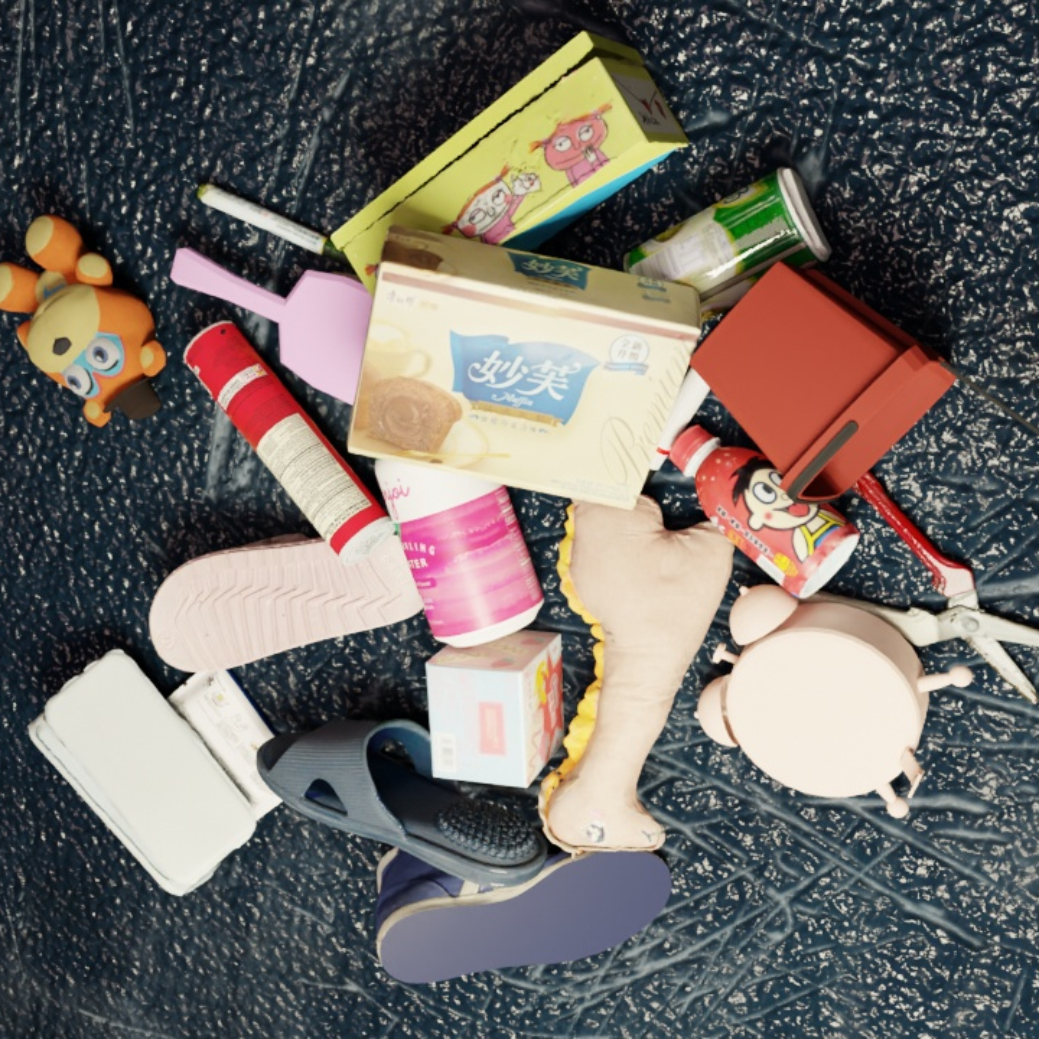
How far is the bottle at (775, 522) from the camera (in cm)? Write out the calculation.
Opposite edges: (678, 434), (837, 572)
Physical size ≈ 14.5 cm
Apparent size = √((837 − 678)² + (572 − 434)²) = 211 px
Focal length ≈ 1320 px
Depth = focal length × physical size / apparent size = 1320 × 14.5 / 211 = 90.7 cm
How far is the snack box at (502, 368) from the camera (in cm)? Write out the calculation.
Opposite edges: (365, 337), (676, 402)
Physical size ≈ 21.0 cm
Apparent size = √((676 − 365)² + (402 − 337)²) = 318 px
Depth = focal length × physical size / apparent size = 1320 × 21.0 / 318 = 87.2 cm
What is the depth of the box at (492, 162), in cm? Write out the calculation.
Opposite edges: (359, 276), (651, 76)
Physical size ≈ 24.0 cm
Apparent size = √((651 − 359)² + (276 − 76)²) = 354 px
Depth = focal length × physical size / apparent size = 1320 × 24.0 / 354 = 89.5 cm
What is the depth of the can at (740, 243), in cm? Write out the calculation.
Opposite edges: (627, 270), (802, 181)
Physical size ≈ 13.0 cm
Apparent size = √((802 − 627)² + (270 − 181)²) = 196 px
Depth = focal length × physical size / apparent size = 1320 × 13.0 / 196 = 87.6 cm
